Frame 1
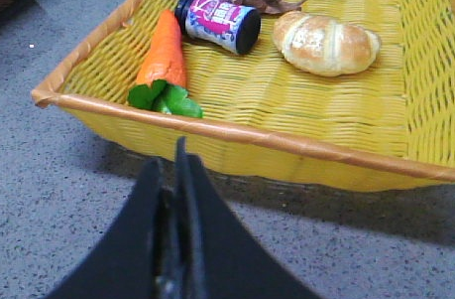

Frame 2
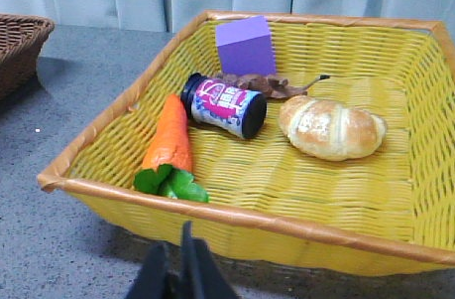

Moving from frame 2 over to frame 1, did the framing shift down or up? Down
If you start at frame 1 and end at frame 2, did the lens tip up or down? Up
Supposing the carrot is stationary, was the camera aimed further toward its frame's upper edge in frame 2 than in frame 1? Yes
